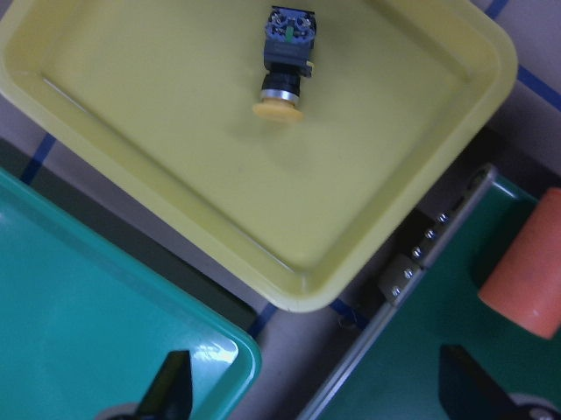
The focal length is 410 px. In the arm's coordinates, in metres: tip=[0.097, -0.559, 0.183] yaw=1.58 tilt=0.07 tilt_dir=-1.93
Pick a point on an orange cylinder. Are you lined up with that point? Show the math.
Orange cylinder: pixel (521, 289)
Spot straight below the gripper: (312, 266)
Offset right in the image ≈ 0.128 m
Offset up in the image ≈ 0.002 m
Image right, in the arm's axes = (cos(yaw), sin(yaw)) = (cos(1.58), sin(1.58)) = (-0.009, 1.000)
Image up, in the arm's axes = (-sin(yaw), cos(yaw)) = (-1.000, -0.009)
Move = offset right × image right + offset up × image up = 0.128 × (-0.009, 1.000) + 0.002 × (-1.000, -0.009) = (-0.003, 0.128) m
Goal = tip + move = (0.097, -0.559) + (-0.003, 0.128) = (0.094, -0.431) m
Length of the move = √((-0.003)² + 0.128²) = 0.128 m
Lined up (within 0.02 m)? 0.128 ≥ 0.02, so no
